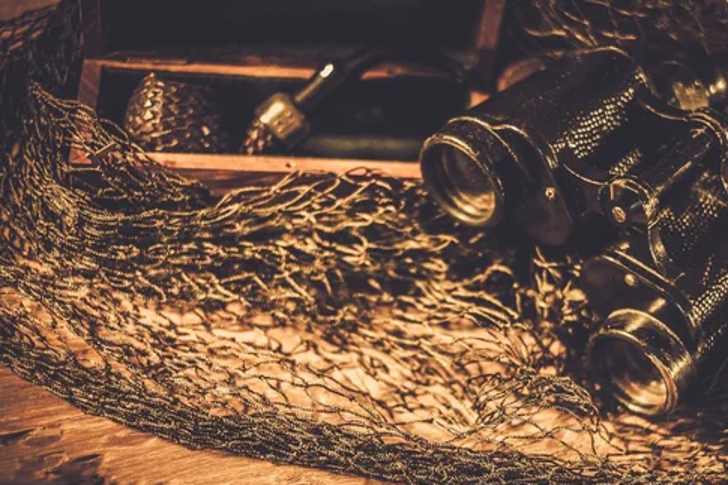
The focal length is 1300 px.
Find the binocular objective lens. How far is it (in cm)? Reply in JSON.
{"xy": [640, 362], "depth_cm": 55.5}
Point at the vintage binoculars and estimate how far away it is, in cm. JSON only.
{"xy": [628, 204], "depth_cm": 53.7}
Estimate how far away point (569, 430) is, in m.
0.55
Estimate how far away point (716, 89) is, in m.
0.57
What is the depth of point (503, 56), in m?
0.64
